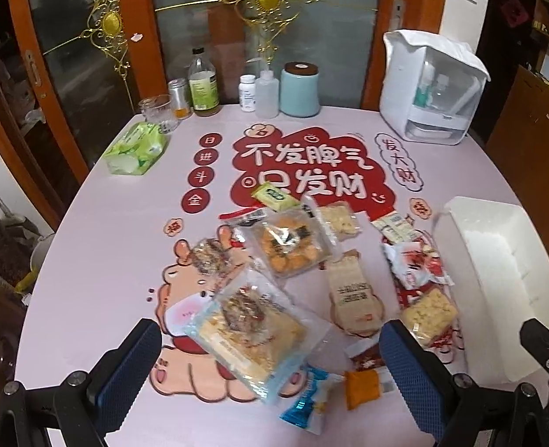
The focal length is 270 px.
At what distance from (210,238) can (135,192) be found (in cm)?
21.4

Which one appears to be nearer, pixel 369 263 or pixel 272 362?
pixel 272 362

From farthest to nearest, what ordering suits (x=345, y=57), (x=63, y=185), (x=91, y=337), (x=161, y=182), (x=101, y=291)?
(x=63, y=185) > (x=345, y=57) > (x=161, y=182) > (x=101, y=291) > (x=91, y=337)

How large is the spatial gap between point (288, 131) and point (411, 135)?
332 millimetres

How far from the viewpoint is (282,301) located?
345 mm

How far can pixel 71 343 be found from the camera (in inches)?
11.67

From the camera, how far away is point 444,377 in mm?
64

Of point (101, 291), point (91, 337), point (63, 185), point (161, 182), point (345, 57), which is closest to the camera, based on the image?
point (91, 337)

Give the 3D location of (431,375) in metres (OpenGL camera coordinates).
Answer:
(0.051, -0.047, -0.066)

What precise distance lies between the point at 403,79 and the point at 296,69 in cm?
27.1

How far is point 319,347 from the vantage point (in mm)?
320

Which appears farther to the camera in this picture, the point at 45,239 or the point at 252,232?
the point at 45,239

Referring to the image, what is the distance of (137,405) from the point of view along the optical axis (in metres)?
0.256

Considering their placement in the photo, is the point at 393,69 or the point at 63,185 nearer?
the point at 393,69

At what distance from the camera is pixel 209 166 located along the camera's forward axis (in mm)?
548

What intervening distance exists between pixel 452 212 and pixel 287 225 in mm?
273

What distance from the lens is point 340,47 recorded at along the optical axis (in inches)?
25.25

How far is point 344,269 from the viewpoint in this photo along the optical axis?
1.256 ft

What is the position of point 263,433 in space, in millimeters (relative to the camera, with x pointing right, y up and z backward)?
(-12, -246, -248)

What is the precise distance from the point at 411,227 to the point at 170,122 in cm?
63.4

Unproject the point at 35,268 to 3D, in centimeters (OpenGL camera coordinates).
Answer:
(-128.2, -20.8, -100.5)

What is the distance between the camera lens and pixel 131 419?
0.242 m

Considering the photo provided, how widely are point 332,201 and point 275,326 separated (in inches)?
10.44
